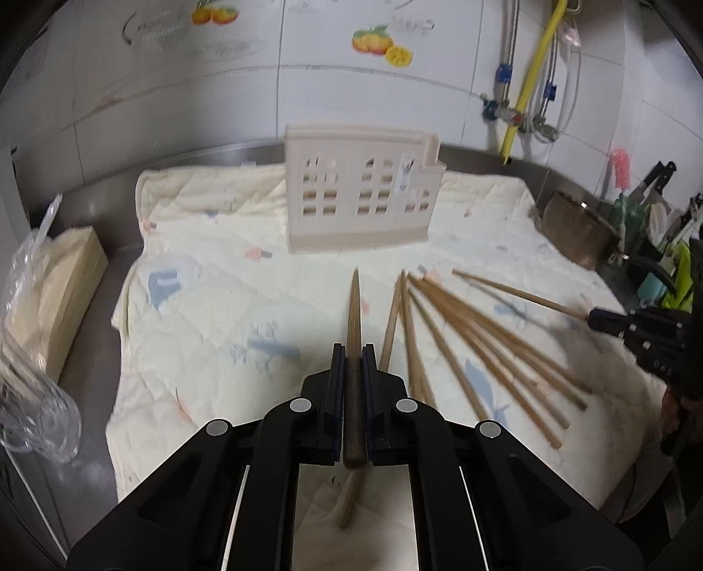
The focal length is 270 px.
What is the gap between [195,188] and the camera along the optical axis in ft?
0.960

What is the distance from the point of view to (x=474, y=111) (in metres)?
0.394

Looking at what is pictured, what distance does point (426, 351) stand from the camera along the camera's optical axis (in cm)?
22.8

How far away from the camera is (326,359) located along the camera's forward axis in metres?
0.214

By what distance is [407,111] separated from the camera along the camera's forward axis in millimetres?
367

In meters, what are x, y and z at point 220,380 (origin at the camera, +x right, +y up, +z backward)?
(-0.105, -0.076, -0.185)

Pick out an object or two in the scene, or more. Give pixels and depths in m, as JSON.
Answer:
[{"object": "quilted mat", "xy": [210, 316], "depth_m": 0.231}, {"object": "utensil holder", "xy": [358, 200], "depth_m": 0.292}]

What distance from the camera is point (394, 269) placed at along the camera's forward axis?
312 mm

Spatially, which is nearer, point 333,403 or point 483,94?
point 333,403

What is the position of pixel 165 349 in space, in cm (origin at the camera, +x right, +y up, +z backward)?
(-16.8, -5.9, -19.4)

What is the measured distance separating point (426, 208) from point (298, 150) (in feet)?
0.585

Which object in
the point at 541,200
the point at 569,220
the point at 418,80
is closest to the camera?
the point at 418,80

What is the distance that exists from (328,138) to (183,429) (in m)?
0.281

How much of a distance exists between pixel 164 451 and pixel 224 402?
66mm

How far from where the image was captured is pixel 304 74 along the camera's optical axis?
11.20 inches

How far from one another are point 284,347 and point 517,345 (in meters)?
0.225

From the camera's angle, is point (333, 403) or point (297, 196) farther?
point (297, 196)

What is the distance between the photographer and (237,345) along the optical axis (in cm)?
21.2
